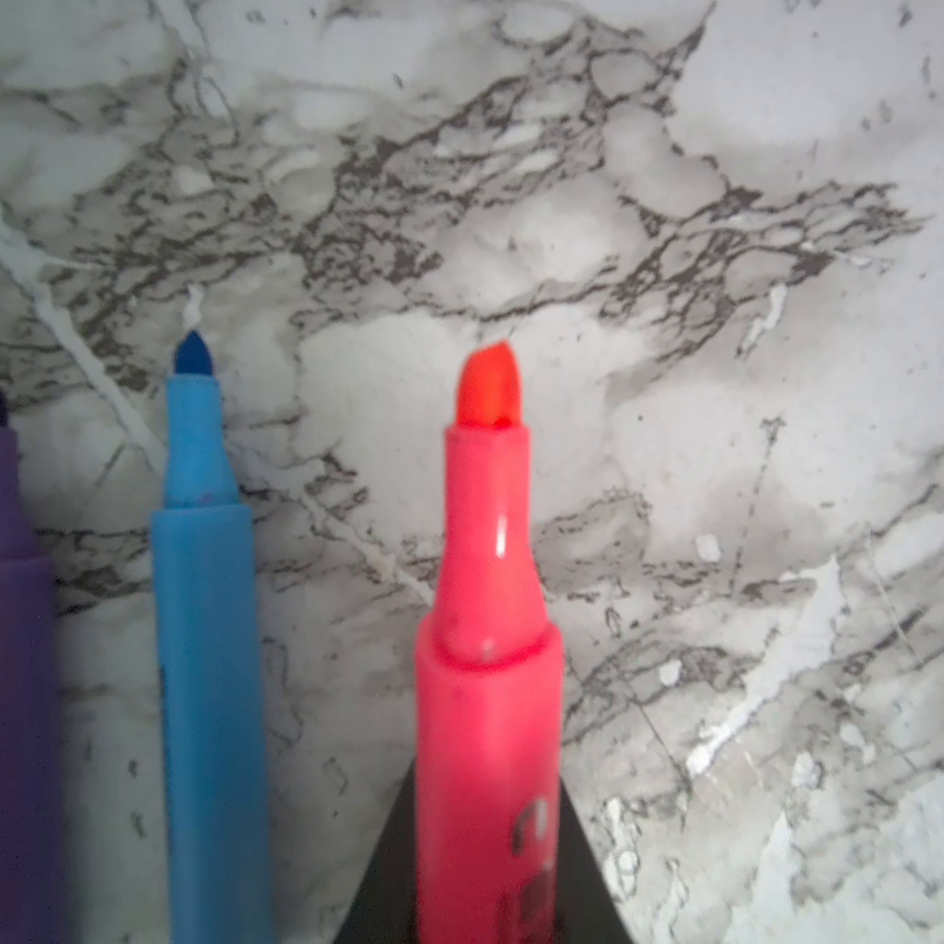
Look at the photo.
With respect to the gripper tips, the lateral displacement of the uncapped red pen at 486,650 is one millimetre right.
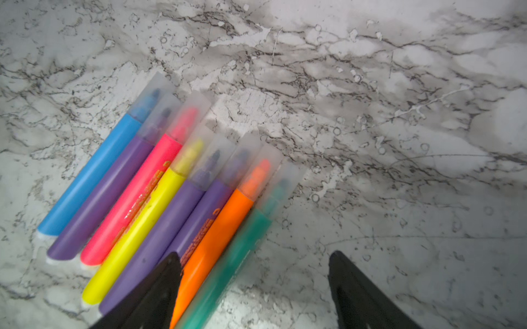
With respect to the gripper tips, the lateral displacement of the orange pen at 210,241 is thirty-one millimetres left.
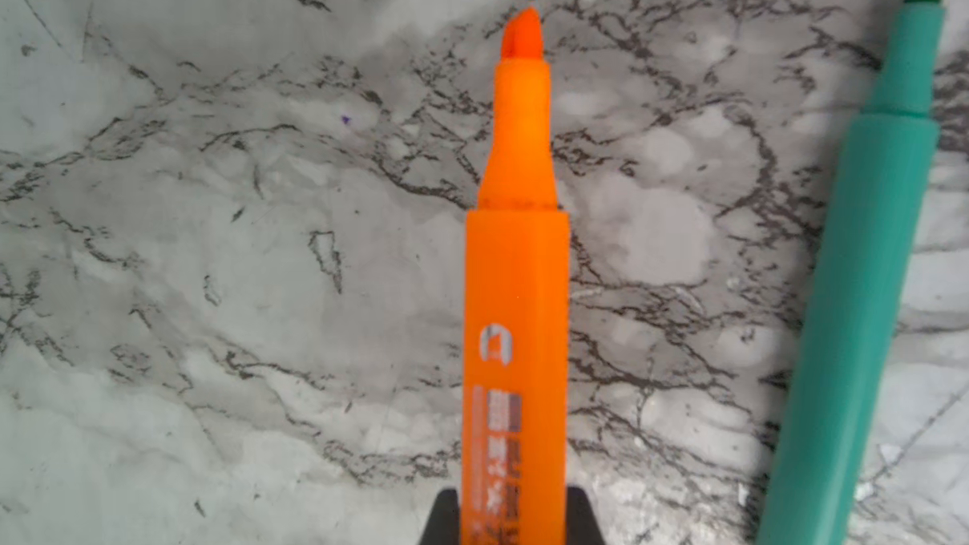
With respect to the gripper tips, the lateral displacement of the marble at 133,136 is one hundred four millimetres left.
